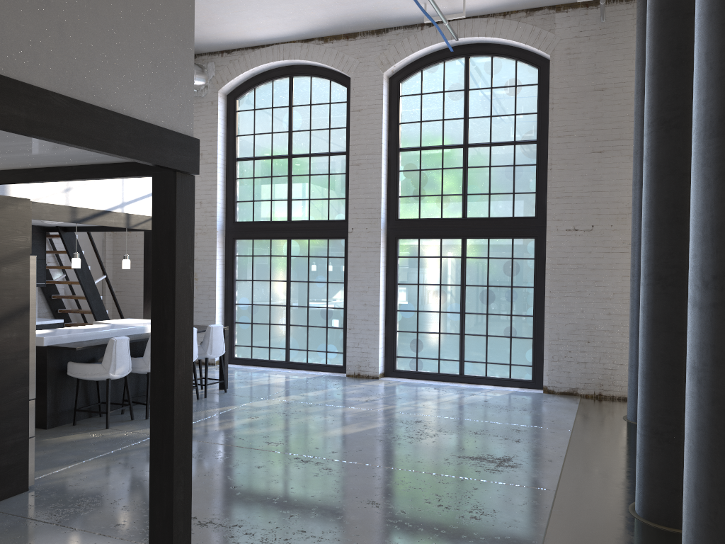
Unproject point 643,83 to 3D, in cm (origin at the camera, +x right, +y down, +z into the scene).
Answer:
(317, -224, 710)

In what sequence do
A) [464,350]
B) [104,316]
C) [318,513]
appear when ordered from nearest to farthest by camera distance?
1. [318,513]
2. [464,350]
3. [104,316]

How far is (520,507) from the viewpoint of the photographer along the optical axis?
453cm

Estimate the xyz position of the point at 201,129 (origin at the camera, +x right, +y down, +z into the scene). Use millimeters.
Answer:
(-2808, -2657, 10946)

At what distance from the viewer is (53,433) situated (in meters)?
6.32

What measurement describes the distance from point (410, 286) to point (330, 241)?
157 cm

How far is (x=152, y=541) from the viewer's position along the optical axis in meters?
3.35

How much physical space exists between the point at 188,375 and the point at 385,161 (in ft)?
23.0

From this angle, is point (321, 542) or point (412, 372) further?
point (412, 372)

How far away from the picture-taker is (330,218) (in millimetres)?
10396

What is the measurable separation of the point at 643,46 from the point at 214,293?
7.46 metres

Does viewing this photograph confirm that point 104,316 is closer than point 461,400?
No

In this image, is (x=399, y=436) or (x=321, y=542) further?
(x=399, y=436)

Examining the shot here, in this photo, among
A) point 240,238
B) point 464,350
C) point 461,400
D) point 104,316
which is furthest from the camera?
point 240,238

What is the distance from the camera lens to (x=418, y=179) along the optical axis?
983cm

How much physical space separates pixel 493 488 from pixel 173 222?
3238 millimetres

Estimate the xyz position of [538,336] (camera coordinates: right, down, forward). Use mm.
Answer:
(2557, 800, 9123)

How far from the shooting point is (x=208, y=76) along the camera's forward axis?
10.8 meters

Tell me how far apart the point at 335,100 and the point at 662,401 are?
7605 mm

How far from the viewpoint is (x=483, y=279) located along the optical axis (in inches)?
373

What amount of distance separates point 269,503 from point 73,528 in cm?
129

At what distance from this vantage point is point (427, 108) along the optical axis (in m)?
9.77

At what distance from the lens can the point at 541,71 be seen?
906cm
